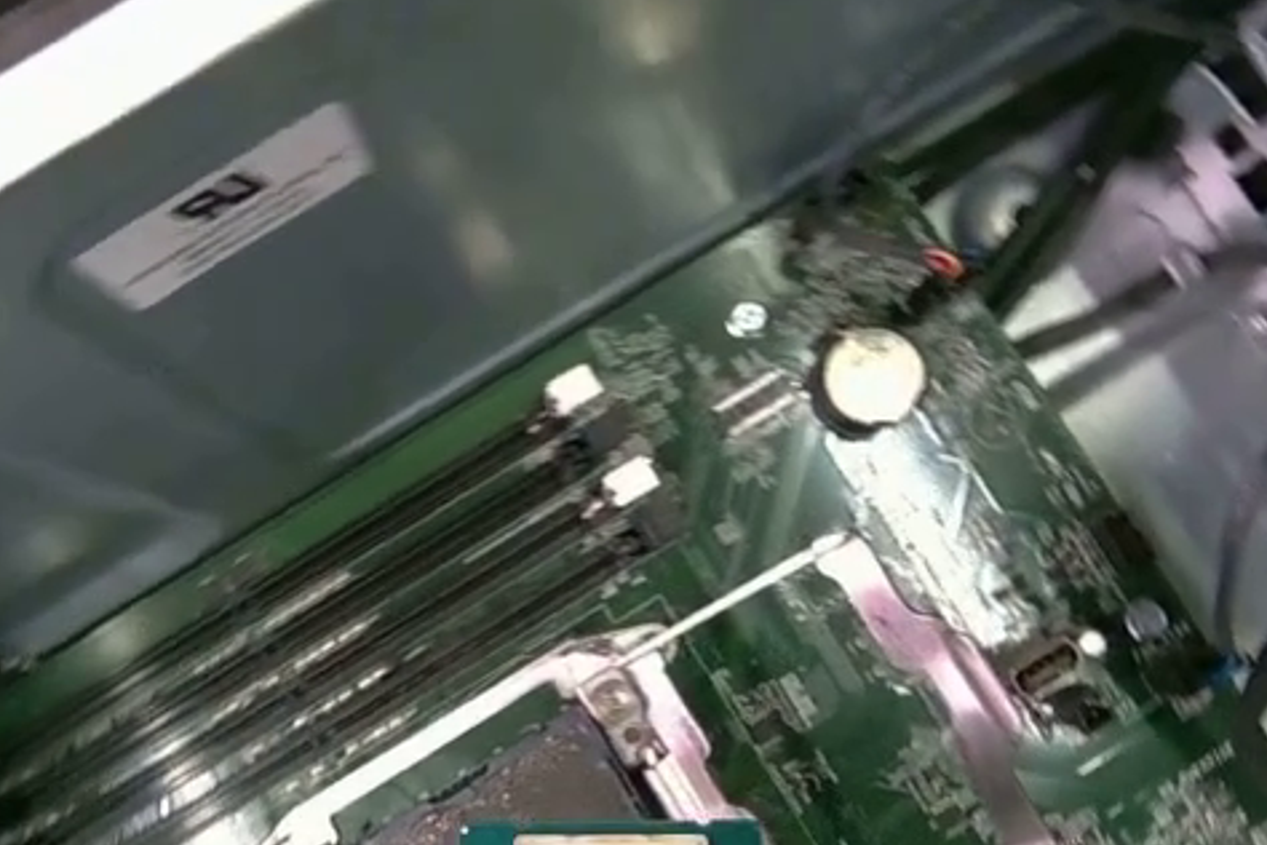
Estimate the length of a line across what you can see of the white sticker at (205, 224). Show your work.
Physical span ≈ 3.1 cm
Edge pixels: (102, 288), (357, 131)
Span in the image = √((357 − 102)² + (288 − 131)²) = 299 px
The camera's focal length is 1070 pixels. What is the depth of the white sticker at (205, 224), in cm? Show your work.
Distance from the camera = focal length × physical span / span in the image = 1070 × 3.1 / 299 = 11.1 cm
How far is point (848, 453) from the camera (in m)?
0.22
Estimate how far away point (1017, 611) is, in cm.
21.4
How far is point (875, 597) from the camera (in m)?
0.21
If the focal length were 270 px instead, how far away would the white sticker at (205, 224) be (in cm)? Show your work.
Distance from the camera = focal length × physical span / span in the image = 270 × 3.1 / 299 = 2.8 cm
